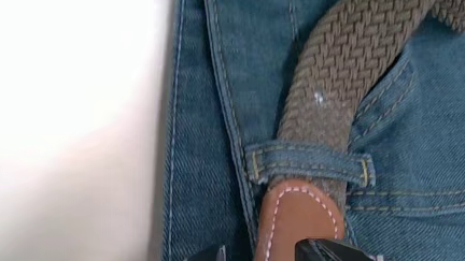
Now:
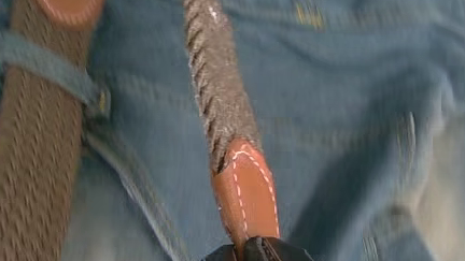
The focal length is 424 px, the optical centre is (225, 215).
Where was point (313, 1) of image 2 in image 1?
out of view
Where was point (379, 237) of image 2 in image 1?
out of view
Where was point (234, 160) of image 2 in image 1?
moved
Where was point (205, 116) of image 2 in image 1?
moved
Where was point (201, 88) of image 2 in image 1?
moved
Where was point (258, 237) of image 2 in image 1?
on the gripper
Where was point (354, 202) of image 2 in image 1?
out of view
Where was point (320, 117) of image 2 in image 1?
out of view
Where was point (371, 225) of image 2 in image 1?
out of view
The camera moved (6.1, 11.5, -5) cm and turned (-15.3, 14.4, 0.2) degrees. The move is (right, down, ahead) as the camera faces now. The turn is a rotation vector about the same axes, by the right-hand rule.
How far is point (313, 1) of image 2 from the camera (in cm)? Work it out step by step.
In image 1: out of view, so can't triangulate
Depth by eye ≈ 25.8 cm
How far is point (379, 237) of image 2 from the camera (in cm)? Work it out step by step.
In image 1: out of view, so can't triangulate
Depth by eye ≈ 24.7 cm
